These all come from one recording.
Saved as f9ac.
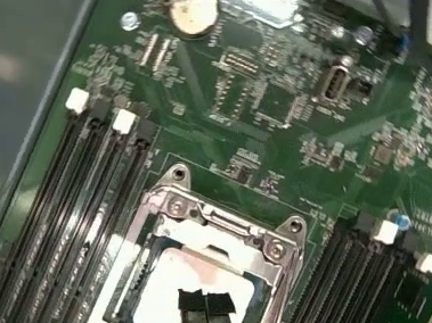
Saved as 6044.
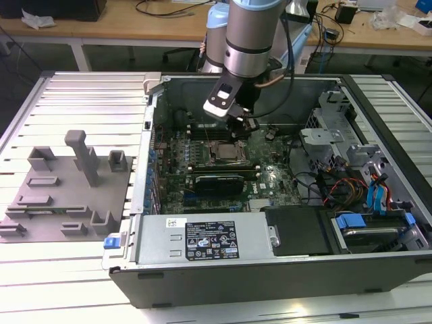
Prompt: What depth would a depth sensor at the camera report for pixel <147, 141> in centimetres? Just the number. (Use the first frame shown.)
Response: 18.6

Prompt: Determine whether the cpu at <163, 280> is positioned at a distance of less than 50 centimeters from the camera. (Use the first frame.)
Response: Yep

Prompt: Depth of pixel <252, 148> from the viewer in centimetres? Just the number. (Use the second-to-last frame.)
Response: 20.3

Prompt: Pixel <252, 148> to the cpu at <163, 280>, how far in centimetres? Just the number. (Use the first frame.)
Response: 7.0

